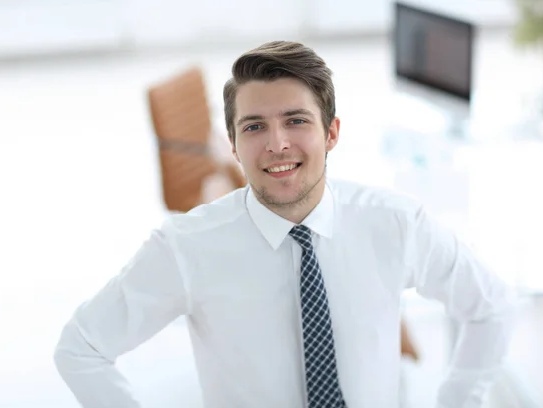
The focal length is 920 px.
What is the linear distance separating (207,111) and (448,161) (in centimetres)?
112

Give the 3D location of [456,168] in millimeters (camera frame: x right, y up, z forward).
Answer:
(609, 118, 3027)

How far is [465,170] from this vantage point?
9.91ft

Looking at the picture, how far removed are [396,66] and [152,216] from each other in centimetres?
144

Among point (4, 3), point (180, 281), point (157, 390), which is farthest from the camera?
point (4, 3)

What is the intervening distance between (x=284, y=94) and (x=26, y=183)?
144 inches

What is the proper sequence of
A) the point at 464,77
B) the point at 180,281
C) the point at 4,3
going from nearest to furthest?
the point at 180,281
the point at 464,77
the point at 4,3

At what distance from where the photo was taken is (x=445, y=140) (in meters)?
3.34

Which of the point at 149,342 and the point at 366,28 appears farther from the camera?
the point at 366,28

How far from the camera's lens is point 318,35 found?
6.86 m

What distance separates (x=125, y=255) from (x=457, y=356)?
2530 mm

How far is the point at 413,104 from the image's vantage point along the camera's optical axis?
12.2ft

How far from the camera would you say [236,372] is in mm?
1723

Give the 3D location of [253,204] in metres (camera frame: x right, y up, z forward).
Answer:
(-0.03, 0.00, 1.69)

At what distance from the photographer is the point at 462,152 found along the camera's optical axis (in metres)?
3.23

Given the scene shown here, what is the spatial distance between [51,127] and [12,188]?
870mm

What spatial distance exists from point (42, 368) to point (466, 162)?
5.56ft

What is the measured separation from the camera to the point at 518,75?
5895 mm

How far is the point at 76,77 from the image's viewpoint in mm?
6528

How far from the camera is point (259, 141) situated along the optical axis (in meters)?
1.58

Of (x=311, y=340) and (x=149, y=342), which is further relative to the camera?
(x=149, y=342)

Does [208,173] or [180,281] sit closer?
[180,281]

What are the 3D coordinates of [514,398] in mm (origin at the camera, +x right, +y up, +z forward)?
(691, -552, 2617)
